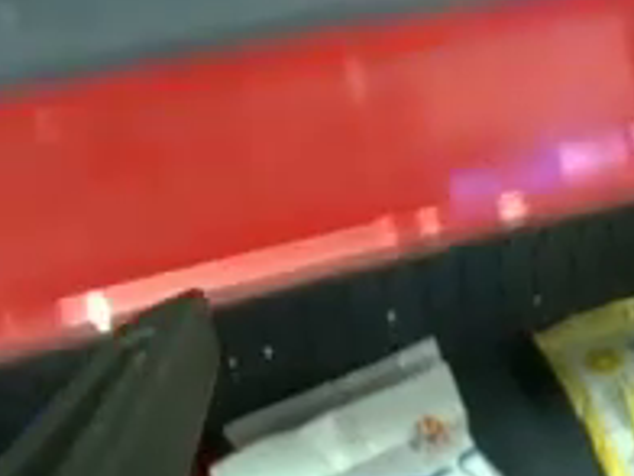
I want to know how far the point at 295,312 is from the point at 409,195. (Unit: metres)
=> I'd say 0.437 metres.
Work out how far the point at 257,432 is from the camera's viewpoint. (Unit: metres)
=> 0.631 metres from the camera.
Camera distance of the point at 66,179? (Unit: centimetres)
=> I'd estimate 19.6 centimetres.
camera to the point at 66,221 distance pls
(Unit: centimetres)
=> It's 19.7 centimetres away.
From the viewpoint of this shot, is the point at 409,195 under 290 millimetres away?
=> yes
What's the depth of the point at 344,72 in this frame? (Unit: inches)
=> Estimated at 7.8 inches.
